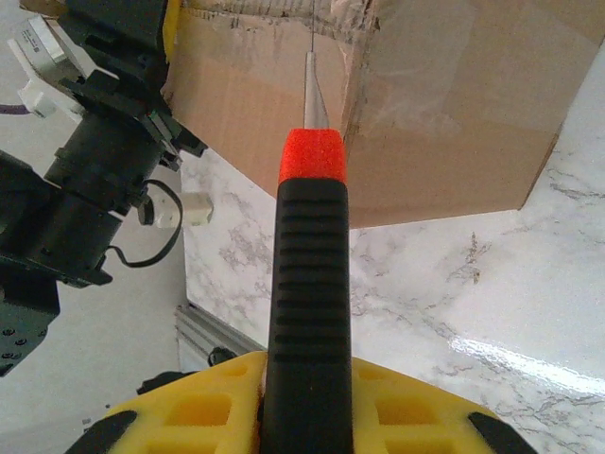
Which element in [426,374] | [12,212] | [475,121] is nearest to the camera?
[475,121]

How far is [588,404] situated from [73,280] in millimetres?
330

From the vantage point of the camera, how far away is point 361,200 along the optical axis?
0.465 feet

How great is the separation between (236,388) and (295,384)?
0.02 m

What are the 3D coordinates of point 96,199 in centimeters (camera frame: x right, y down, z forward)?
(-13.5, -2.0, 24.3)

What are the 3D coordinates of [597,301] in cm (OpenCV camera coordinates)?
(16.3, 3.9, 20.3)

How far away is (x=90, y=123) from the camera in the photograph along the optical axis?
0.24m

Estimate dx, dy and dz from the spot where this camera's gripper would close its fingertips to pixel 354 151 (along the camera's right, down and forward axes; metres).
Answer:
(0.017, -0.063, 0.034)

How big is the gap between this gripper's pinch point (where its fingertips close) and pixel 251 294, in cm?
43.8

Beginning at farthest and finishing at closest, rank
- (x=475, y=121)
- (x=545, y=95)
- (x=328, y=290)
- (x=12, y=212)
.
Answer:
1. (x=12, y=212)
2. (x=545, y=95)
3. (x=475, y=121)
4. (x=328, y=290)

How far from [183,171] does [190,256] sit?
16.0 centimetres

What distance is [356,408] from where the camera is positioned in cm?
6.8

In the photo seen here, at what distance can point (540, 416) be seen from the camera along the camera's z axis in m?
0.23

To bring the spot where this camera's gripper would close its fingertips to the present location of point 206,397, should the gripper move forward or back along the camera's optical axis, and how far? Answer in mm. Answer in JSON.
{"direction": "back", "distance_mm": 23}

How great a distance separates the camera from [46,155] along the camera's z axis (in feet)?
2.08

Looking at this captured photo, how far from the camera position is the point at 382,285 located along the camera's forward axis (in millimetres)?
328

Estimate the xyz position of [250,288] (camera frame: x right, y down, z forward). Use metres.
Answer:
(-0.072, 0.082, 0.521)

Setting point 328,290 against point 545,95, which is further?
point 545,95

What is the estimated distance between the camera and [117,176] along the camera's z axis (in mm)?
247

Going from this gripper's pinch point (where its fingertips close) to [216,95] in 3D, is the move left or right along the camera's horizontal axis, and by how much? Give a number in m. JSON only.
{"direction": "left", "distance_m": 0.045}

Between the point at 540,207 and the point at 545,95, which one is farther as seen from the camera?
the point at 540,207

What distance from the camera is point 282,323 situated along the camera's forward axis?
6.5 cm

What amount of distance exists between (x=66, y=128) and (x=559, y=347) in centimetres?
75.3

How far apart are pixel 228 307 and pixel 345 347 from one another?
54.7 cm

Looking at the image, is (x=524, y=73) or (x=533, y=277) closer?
(x=524, y=73)

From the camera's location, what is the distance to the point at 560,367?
0.22m

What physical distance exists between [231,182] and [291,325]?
0.50m
